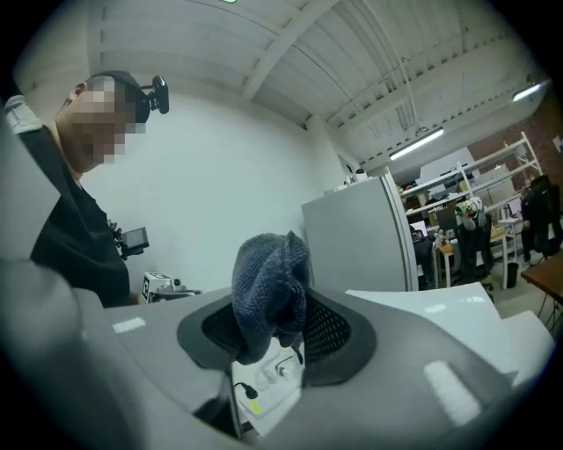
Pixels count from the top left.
Point (185, 241) — depth, in centimetres? Number only.
52
depth of point (397, 226)
I need it in centimetres. Number only.
51
Compare the depth of point (384, 210) and point (266, 115). Which is farther?
point (266, 115)
In this image, which is closer: point (334, 172) or point (245, 142)?
point (245, 142)
So how far away from us is point (196, 240) in this picture, in centimetres? Number only.
56
Based on this photo, what's the distance between point (245, 142) and point (185, 241), in centimetres? Number only.
80
